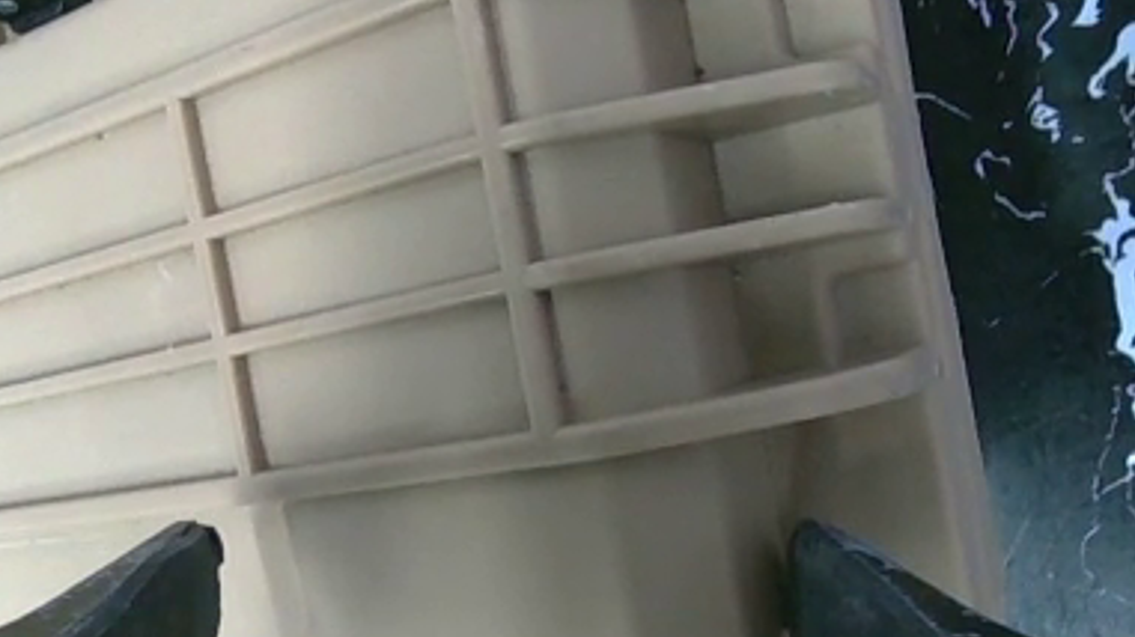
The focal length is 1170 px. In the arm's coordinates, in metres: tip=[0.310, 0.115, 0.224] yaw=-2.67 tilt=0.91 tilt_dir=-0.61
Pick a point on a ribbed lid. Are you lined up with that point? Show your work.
Ribbed lid: at (335, 251)
Where the gripper would land if lowered straight down: (507, 560)
Offset right in the picture ≈ -0.020 m
Offset up in the picture ≈ 0.040 m
Picture right, in the arm's axes = (cos(yaw), sin(yaw)) = (cos(-2.67), sin(-2.67)) = (-0.891, -0.454)
Picture up, in the arm's axes = (-sin(yaw), cos(yaw)) = (0.454, -0.891)
Move = offset right × picture right + offset up × picture up = -0.020 × (-0.891, -0.454) + 0.040 × (0.454, -0.891) = (0.036, -0.027) m
Target = tip + move = (0.310, 0.115) + (0.036, -0.027) = (0.346, 0.088) m
Distance to move = √(0.036² + (-0.027)²) = 0.045 m
Lined up (within 0.02 m)? 0.045 ≥ 0.02, so no
